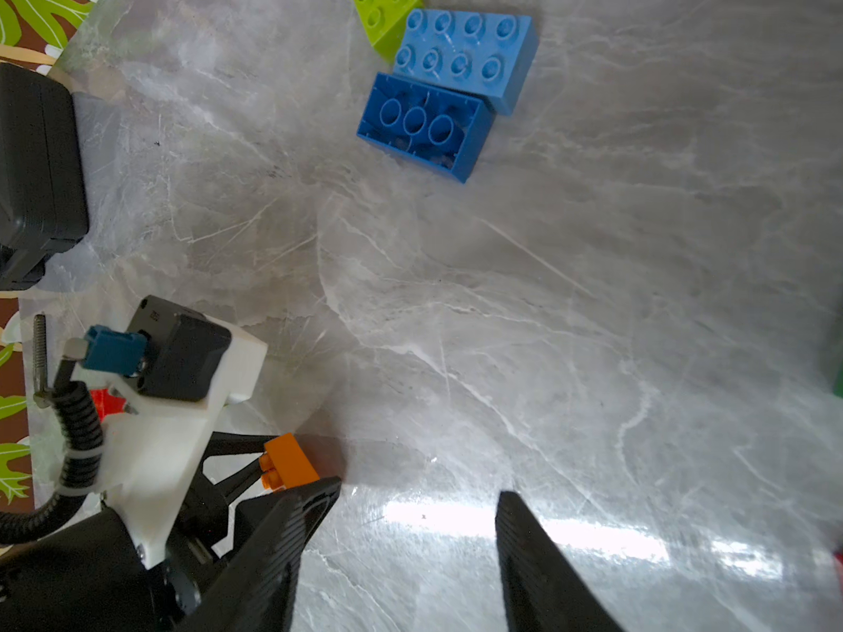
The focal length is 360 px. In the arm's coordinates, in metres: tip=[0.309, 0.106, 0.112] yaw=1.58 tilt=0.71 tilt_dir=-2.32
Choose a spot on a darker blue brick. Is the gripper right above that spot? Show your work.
Darker blue brick: pixel (424, 126)
Spot straight below the gripper: (496, 421)
Error right in the image ≈ -0.029 m
Error up in the image ≈ 0.138 m
Image right, in the arm's axes = (cos(yaw), sin(yaw)) = (cos(1.58), sin(1.58)) = (-0.009, 1.000)
Image up, in the arm's axes = (-sin(yaw), cos(yaw)) = (-1.000, -0.009)
Move = error right * image right + error up * image up = -0.029 * (-0.009, 1.000) + 0.138 * (-1.000, -0.009) = (-0.138, -0.030) m
New position = tip + move = (0.309, 0.106) + (-0.138, -0.030) = (0.171, 0.076) m
Length of the move = sqrt((-0.138)^2 + (-0.030)^2) = 0.141 m
Lined up (within 0.02 m)? 0.141 >= 0.02, so no
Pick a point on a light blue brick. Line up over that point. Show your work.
Light blue brick: pixel (468, 49)
Spot straight below the gripper: (496, 421)
Error right in the image ≈ -0.007 m
Error up in the image ≈ 0.167 m
Image right, in the arm's axes = (cos(yaw), sin(yaw)) = (cos(1.58), sin(1.58)) = (-0.009, 1.000)
Image up, in the arm's axes = (-sin(yaw), cos(yaw)) = (-1.000, -0.009)
Move = error right * image right + error up * image up = -0.007 * (-0.009, 1.000) + 0.167 * (-1.000, -0.009) = (-0.167, -0.009) m
New position = tip + move = (0.309, 0.106) + (-0.167, -0.009) = (0.142, 0.097) m
Length of the move = sqrt((-0.167)^2 + (-0.009)^2) = 0.167 m
Lined up to begin with (within 0.02 m)? 0.167 >= 0.02, so no
